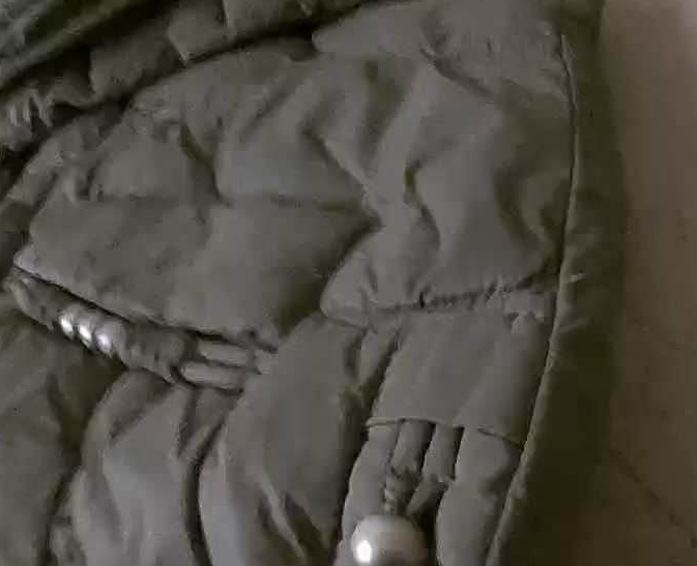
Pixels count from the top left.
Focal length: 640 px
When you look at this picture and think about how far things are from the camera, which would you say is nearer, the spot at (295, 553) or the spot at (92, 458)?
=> spot at (295, 553)
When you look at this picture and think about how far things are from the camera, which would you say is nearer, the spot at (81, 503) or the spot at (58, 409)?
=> spot at (81, 503)
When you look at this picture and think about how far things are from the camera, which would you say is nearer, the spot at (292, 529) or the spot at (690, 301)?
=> spot at (292, 529)
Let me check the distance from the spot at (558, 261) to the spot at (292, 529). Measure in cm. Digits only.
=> 7.4
